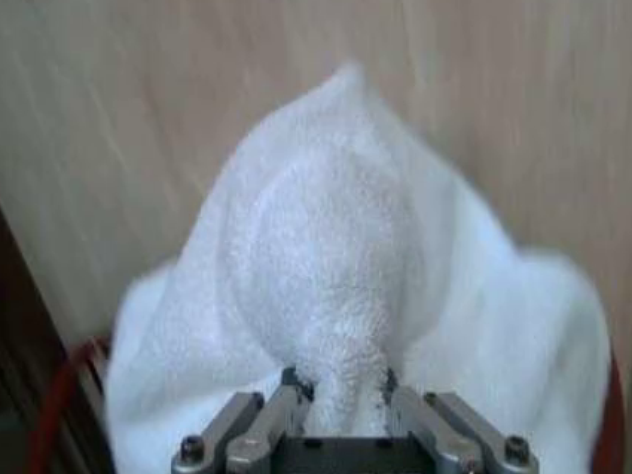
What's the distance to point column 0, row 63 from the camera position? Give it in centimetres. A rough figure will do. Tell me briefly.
That's 32 centimeters.
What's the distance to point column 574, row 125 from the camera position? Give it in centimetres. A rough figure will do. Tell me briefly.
That's 33 centimeters.
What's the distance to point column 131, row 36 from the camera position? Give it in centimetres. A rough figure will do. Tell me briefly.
That's 31 centimeters.
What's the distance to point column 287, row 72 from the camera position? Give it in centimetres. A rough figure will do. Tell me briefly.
That's 32 centimeters.
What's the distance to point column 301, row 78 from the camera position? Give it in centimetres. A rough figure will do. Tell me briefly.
That's 32 centimeters.
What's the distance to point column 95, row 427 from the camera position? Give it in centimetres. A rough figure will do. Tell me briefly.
That's 46 centimeters.
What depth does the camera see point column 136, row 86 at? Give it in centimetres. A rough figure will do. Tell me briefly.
The depth is 33 centimeters.
